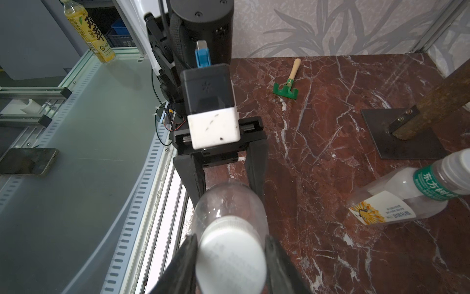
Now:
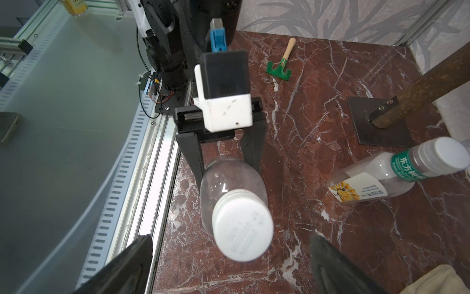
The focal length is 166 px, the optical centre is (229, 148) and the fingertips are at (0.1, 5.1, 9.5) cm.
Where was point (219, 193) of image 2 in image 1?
[211, 220]
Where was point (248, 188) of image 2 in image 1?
[241, 213]
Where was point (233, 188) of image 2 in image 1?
[225, 214]
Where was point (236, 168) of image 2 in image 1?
[231, 192]
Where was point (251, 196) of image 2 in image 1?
[240, 223]
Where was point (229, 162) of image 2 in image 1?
[227, 185]
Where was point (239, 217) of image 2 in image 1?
[225, 248]
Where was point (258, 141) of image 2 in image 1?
[259, 160]
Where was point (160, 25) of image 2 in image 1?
[165, 62]
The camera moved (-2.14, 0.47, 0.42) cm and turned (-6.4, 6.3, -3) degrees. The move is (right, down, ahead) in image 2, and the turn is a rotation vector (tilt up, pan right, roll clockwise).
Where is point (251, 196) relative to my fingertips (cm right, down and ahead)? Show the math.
Same point in image 1: (240, 223)
Lens distortion: small
Without the rotation = (240, 223) rotated by (6.4, -6.3, 3) degrees = (218, 202)
Parallax in x = 218 − 251 = -33 px
Pixels from centre = 218 − 229 = -11 px
Depth = (focal length × move right − pixels from centre × move ahead) / parallax = (166 × (-2.14) − (-11) × 0.42) / (-33) = (-355.24 − (-4.62)) / (-33) = -350.62 / (-33) = 10.6 cm
Right of the camera ≈ 1.4 cm
Down from the camera ≈ 2.9 cm
From the fingertips = (right, down, depth) − fingertips = (1.4, 2.9, 10.6) − (0.1, 5.1, 9.5) = (1.3, -2.2, 1.1) cm
Would the fingertips close on that exact spot? no
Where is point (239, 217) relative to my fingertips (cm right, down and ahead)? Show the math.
Same point in image 1: (225, 248)
Lens distortion: small
Without the rotation = (225, 248) rotated by (6.4, -6.3, 3) degrees = (203, 224)
Parallax in x = 203 − 239 = -36 px
Pixels from centre = 203 − 229 = -26 px
Depth = (focal length × move right − pixels from centre × move ahead) / parallax = (166 × (-2.14) − (-26) × 0.42) / (-36) = (-355.24 − (-10.92)) / (-36) = -344.32 / (-36) = 9.6 cm
Right of the camera ≈ 0.6 cm
Down from the camera ≈ 3.7 cm
From the fingertips = (right, down, depth) − fingertips = (0.6, 3.7, 9.6) − (0.1, 5.1, 9.5) = (0.5, -1.4, 0.1) cm
Would the fingertips close on that exact spot? maybe
